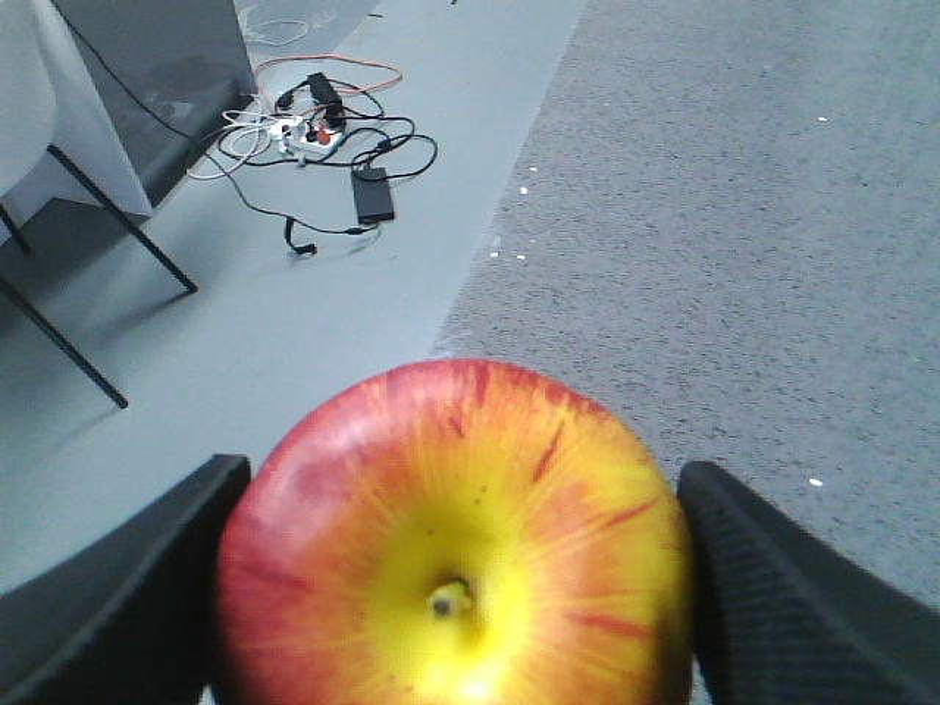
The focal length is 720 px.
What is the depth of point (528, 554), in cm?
9.6
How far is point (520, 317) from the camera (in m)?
0.548
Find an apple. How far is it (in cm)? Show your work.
Location: (461, 536)
Edge pixels: (223, 532), (686, 532)
Span in the image = 686 - 223 = 463 px
Physical span ≈ 6.4 cm
Distance from the camera = focal length × physical span / span in the image = 720 × 6.4 / 463 = 10.0 cm
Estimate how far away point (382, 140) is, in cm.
218.3
